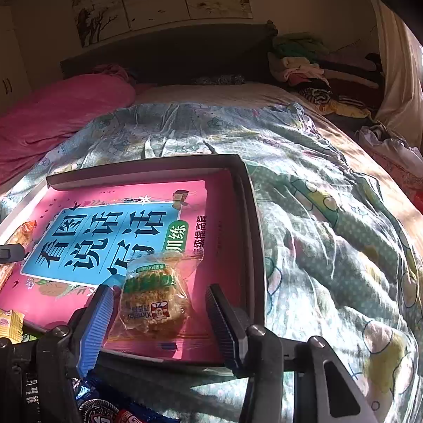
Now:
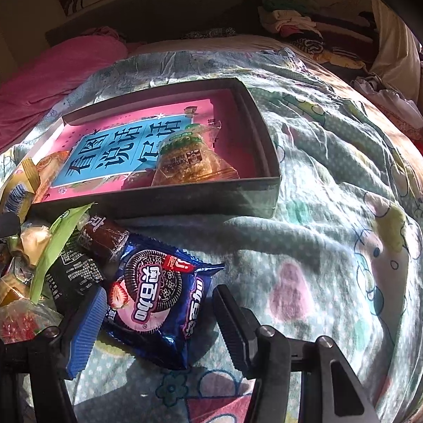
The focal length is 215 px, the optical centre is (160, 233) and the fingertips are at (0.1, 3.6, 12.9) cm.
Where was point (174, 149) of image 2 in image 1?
[140, 290]
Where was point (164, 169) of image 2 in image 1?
[124, 317]
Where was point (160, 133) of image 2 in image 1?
[139, 229]
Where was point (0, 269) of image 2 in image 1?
out of view
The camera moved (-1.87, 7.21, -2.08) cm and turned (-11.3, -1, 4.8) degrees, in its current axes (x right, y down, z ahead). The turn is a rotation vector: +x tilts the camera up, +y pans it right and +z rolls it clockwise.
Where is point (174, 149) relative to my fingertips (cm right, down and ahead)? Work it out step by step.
Same point in image 1: (140, 290)
Lens distortion: small
Corrected for the turn = (140, 290) rotated by (11.3, 1, -4.8) degrees = (147, 248)
Parallax in y = 248 − 149 = 99 px
Pixels from centre = 248 − 233 = 15 px
Depth = (focal length × move down − pixels from centre × move ahead) ÷ parallax = (215 × 7.21 − 15 × (-2.08)) ÷ 99 = (1550.15 − (-31.2)) ÷ 99 = 1581.35 ÷ 99 = 16.0 cm
Right of the camera ≈ 1.1 cm
Down from the camera ≈ -6.6 cm
From the fingertips = (right, down, depth) − fingertips = (1.1, -6.6, 16.0) − (0.1, 3.6, 12.9) = (1.0, -10.2, 3.1) cm
Between the fingers? no
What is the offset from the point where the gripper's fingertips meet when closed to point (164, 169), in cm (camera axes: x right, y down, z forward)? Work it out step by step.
Same point in image 1: (124, 317)
Lens distortion: small
Corrected for the turn = (124, 317) rotated by (11.3, 1, -4.8) degrees = (135, 273)
Parallax in y = 273 − 169 = 104 px
Pixels from centre = 273 − 233 = 40 px
Depth = (focal length × move down − pixels from centre × move ahead) ÷ parallax = (215 × 7.21 − 40 × (-2.08)) ÷ 104 = (1550.15 − (-83.2)) ÷ 104 = 1633.35 ÷ 104 = 15.7 cm
Right of the camera = (x − centre x) × depth ÷ focal length = (164 − 160) × 15.7 ÷ 215 = 0.3 cm
Down from the camera = (y − centre y) × depth ÷ focal length = (169 − 233) × 15.7 ÷ 215 = -4.7 cm
From the fingertips = (right, down, depth) − fingertips = (0.3, -4.7, 15.7) − (0.1, 3.6, 12.9) = (0.2, -8.3, 2.8) cm
Between the fingers? no
